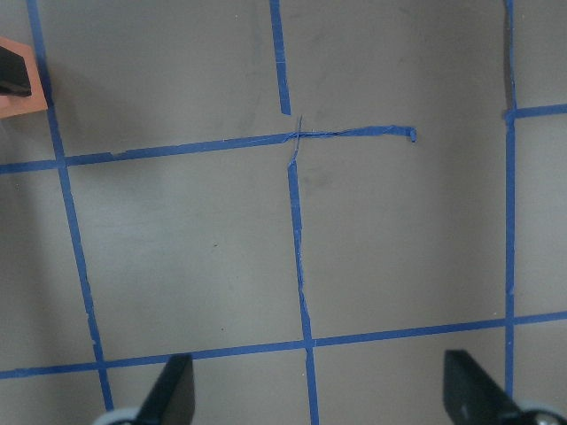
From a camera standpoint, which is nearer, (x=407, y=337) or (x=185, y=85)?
(x=185, y=85)

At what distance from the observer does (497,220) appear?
1.501 ft

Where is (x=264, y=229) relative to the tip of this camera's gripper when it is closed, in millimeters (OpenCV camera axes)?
(-34, -40, 294)

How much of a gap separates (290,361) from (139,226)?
233 millimetres

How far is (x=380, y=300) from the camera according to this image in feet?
1.549

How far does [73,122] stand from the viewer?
429 millimetres

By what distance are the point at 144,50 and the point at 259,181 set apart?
6.96 inches

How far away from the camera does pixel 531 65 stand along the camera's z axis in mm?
427

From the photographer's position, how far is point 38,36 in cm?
41.3

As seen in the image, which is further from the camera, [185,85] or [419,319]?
[419,319]

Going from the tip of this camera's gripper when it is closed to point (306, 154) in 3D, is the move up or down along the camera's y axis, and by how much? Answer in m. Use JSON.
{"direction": "up", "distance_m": 0.121}

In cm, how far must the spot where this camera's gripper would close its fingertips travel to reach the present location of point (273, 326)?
32.4

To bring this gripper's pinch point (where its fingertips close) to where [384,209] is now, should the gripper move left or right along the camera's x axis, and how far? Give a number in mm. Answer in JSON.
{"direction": "right", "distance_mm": 97}

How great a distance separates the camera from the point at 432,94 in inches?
16.96

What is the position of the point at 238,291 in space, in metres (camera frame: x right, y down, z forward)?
(-0.052, 0.088, 0.467)

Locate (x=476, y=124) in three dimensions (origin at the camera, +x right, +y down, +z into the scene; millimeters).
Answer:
(204, -95, 437)

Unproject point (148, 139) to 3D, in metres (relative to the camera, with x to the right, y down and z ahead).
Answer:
(-0.144, -0.079, 0.433)

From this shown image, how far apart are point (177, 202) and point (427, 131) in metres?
0.279

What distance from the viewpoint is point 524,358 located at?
49.0 cm

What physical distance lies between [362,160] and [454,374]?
32.7cm

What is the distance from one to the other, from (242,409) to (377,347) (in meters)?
0.179

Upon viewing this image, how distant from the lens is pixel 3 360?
0.476 m

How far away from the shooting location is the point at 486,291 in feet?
1.552

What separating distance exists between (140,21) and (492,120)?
0.378 meters

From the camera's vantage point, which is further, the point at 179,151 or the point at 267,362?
the point at 267,362
